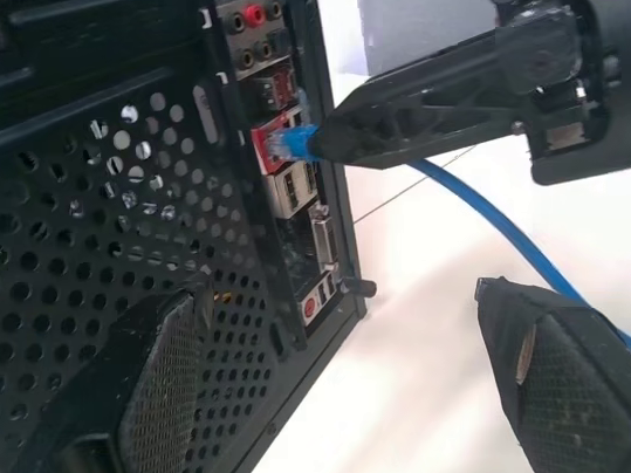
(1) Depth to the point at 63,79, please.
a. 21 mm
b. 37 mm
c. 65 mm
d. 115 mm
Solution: d
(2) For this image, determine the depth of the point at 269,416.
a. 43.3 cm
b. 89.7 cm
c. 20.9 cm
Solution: c
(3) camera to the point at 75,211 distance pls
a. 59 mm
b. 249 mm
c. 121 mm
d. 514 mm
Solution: c
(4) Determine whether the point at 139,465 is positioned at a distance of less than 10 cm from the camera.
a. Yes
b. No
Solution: a
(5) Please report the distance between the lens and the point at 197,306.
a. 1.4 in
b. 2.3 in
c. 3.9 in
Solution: c
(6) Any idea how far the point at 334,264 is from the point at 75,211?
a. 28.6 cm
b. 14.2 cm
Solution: b
